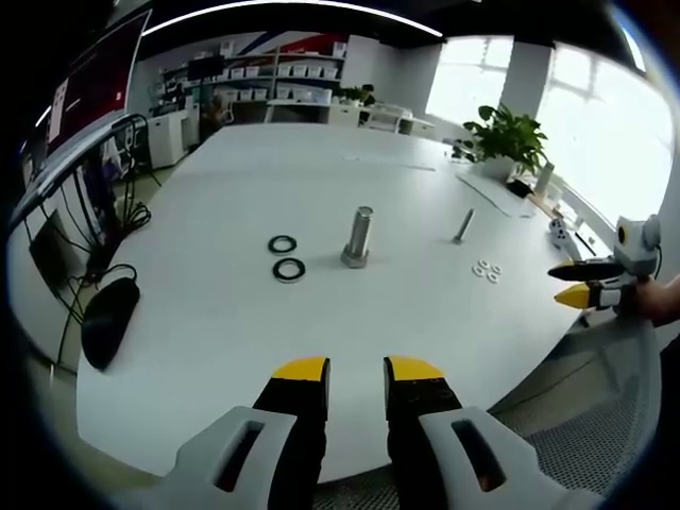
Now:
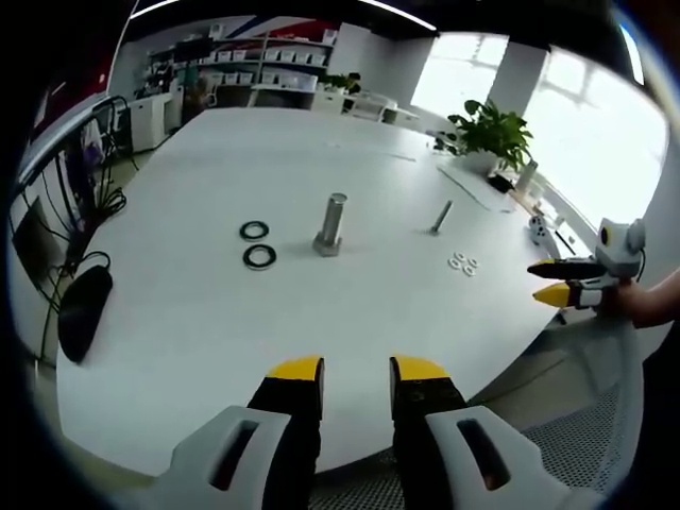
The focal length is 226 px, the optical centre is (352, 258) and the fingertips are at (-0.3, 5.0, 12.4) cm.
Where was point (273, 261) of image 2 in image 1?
[302, 273]
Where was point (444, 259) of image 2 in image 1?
[468, 267]
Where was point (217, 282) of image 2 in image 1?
[246, 294]
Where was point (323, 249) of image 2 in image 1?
[351, 261]
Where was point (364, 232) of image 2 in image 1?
[390, 243]
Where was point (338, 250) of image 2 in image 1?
[365, 261]
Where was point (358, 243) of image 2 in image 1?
[385, 255]
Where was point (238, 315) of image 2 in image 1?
[268, 326]
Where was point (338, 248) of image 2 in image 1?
[365, 259]
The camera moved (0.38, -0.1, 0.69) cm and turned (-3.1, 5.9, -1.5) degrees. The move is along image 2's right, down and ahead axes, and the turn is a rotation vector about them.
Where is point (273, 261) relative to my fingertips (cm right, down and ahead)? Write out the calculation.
Match in image 1: (302, 273)
Lens distortion: small
With the camera's turn undone = (302, 273) rotated by (3.1, -5.9, 1.5) degrees = (277, 259)
Parallax in x = 277 − 273 = 4 px, too small to triangulate
Depth by eye ≈ 22.3 cm
Right of the camera ≈ -8.2 cm
Down from the camera ≈ 0.3 cm
Offset = (right, down, depth) − fingertips = (-8.2, 0.3, 22.3) − (-0.3, 5.0, 12.4) = (-7.9, -4.7, 9.9) cm
If I closed now, would that point be between the fingertips? no
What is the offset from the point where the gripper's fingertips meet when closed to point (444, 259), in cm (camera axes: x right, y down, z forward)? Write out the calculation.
Match in image 1: (468, 267)
Lens distortion: small
With the camera's turn undone = (468, 267) rotated by (3.1, -5.9, 1.5) degrees = (440, 257)
Parallax in x = 440 − 444 = -4 px, too small to triangulate
Depth by eye ≈ 30.6 cm
Right of the camera ≈ 13.2 cm
Down from the camera ≈ 0.2 cm
Offset = (right, down, depth) − fingertips = (13.2, 0.2, 30.6) − (-0.3, 5.0, 12.4) = (13.5, -4.8, 18.2) cm
If I closed now, would that point be between the fingertips? no
